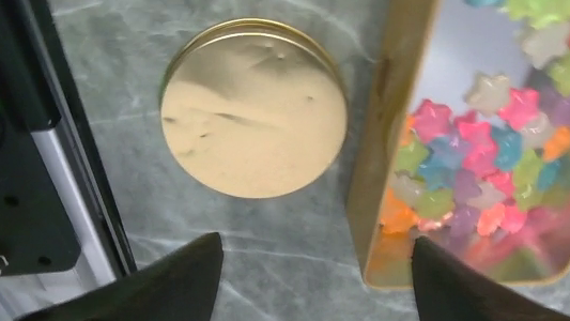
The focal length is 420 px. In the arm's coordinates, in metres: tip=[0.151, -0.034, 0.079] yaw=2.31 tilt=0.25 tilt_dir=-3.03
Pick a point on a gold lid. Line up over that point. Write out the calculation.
Gold lid: at (255, 104)
Where the gripper would land: (299, 149)
Error right in the picture ~ -0.018 m
Error up in the picture ~ 0.025 m
Picture right, in the arm's axes = (cos(yaw), sin(yaw)) = (cos(2.31), sin(2.31)) = (-0.674, 0.739)
Picture up, in the arm's axes = (-sin(yaw), cos(yaw)) = (-0.739, -0.674)
Move = error right * picture right + error up * picture up = -0.018 * (-0.674, 0.739) + 0.025 * (-0.739, -0.674) = (-0.006, -0.030) m
Goal = tip + move = (0.151, -0.034) + (-0.006, -0.030) = (0.145, -0.064) m
Distance to move = sqrt((-0.006)**2 + (-0.030)**2) = 0.031 m
Lined up already (within 0.02 m)? 0.031 >= 0.02, so no
